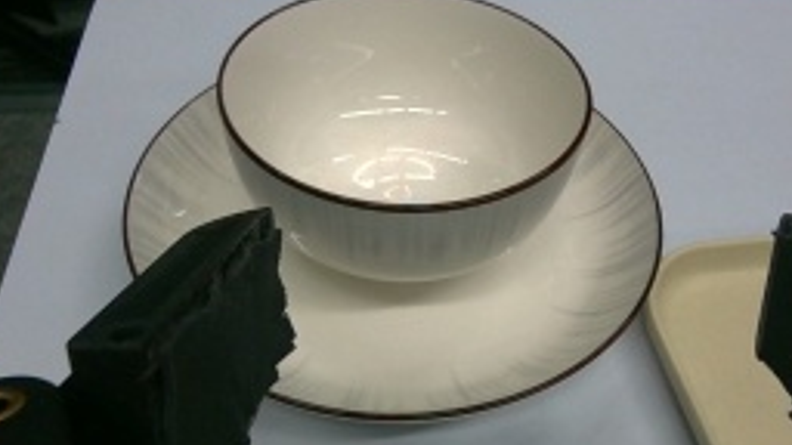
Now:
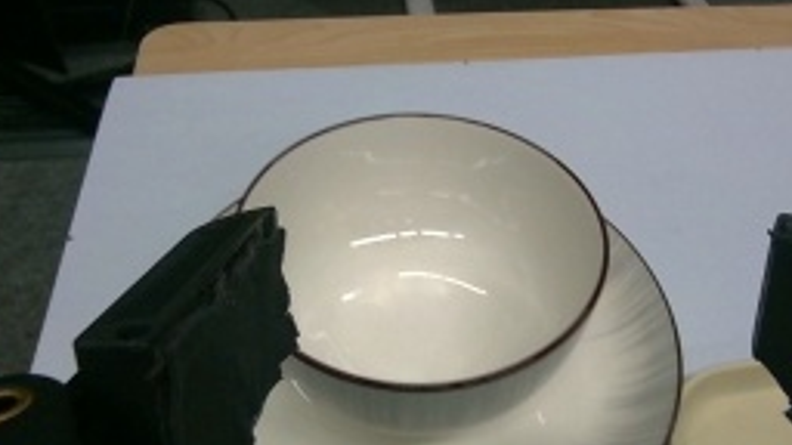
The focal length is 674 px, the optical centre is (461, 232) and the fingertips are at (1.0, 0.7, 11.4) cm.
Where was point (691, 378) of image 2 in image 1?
[671, 252]
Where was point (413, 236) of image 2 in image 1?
[400, 111]
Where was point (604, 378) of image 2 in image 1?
[585, 252]
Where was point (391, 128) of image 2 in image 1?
[376, 2]
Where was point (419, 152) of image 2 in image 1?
[405, 27]
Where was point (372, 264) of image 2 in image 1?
[360, 133]
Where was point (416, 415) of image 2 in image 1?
[398, 241]
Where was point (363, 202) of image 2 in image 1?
[350, 78]
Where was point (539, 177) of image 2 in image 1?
[525, 48]
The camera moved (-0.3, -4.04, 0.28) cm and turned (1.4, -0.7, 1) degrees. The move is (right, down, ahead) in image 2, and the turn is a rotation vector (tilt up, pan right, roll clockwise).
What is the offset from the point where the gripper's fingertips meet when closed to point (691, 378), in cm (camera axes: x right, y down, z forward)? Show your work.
In image 1: (671, 252)
Lens distortion: small
Corrected for the turn = (671, 252) rotated by (-1.4, 0.7, -1) degrees = (681, 265)
Parallax in y = 265 - 378 = -113 px
Pixels from centre = 265 - 232 = 33 px
Depth = (focal length × move down - pixels from centre × move ahead) / parallax = (674 × (-4.04) - 33 × 0.28) / (-113) = (-2722.96 - 9.24) / (-113) = -2732.2 / (-113) = 24.2 cm
Right of the camera = (x - centre x) × depth / focal length = (691 - 461) × 24.2 / 674 = 8.3 cm
Down from the camera = (y - centre y) × depth / focal length = (378 - 232) × 24.2 / 674 = 5.2 cm
Offset = (right, down, depth) - fingertips = (8.3, 5.2, 24.2) - (1.0, 0.7, 11.4) = (7.3, 4.5, 12.8) cm
Between the fingers? no
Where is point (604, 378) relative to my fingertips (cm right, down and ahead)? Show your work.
In image 1: (585, 252)
Lens distortion: small
Corrected for the turn = (585, 252) rotated by (-1.4, 0.7, -1) degrees = (594, 266)
Parallax in y = 266 - 378 = -112 px
Pixels from centre = 266 - 232 = 34 px
Depth = (focal length × move down - pixels from centre × move ahead) / parallax = (674 × (-4.04) - 34 × 0.28) / (-112) = (-2722.96 - 9.52) / (-112) = -2732.48 / (-112) = 24.4 cm
Right of the camera = (x - centre x) × depth / focal length = (604 - 461) × 24.4 / 674 = 5.2 cm
Down from the camera = (y - centre y) × depth / focal length = (378 - 232) × 24.4 / 674 = 5.3 cm
Offset = (right, down, depth) - fingertips = (5.2, 5.3, 24.4) - (1.0, 0.7, 11.4) = (4.2, 4.6, 13.0) cm
Between the fingers? no
